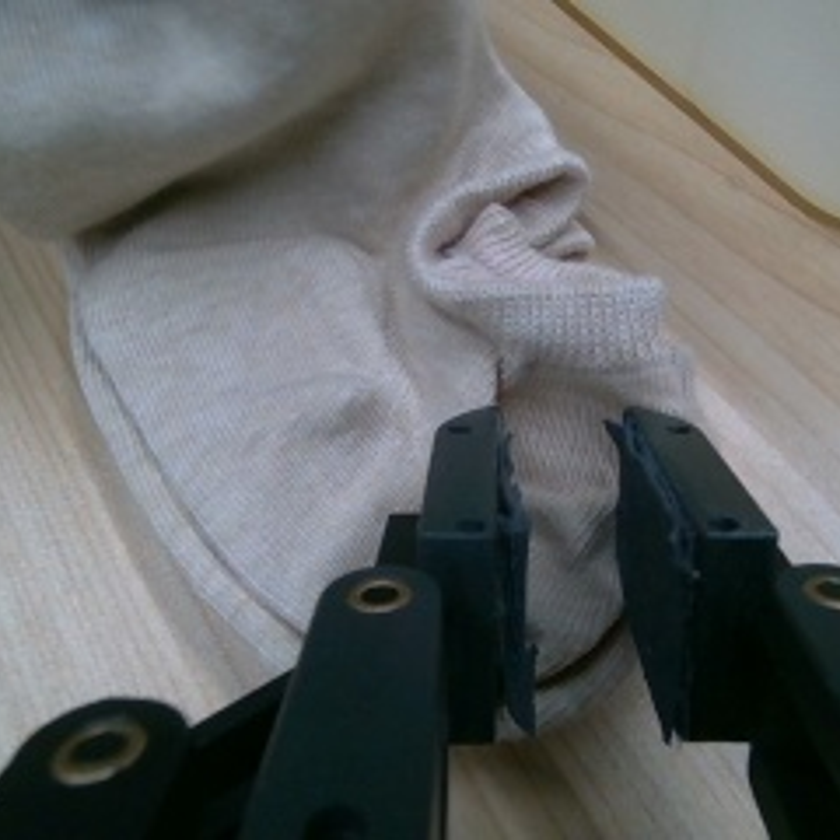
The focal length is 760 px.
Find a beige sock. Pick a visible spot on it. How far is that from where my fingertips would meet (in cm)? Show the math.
Where the fingertips would meet: at (555, 464), depth ≈ 11.2 cm
Beige sock: at (299, 180), depth ≈ 12.0 cm
Ahead = object depth - fingertip depth = 12.0 - 11.2 = 0.8 cm
Right of the fingertips ≈ -4.0 cm
Down from the fingertips ≈ -4.4 cm
Straight-line distance = √(ahead² + right² + down²) = √(0.8² + (-4.0)² + (-4.4)²) = 6.0 cm
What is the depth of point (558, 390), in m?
0.10
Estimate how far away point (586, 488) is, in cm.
9.8
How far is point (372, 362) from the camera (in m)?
0.10
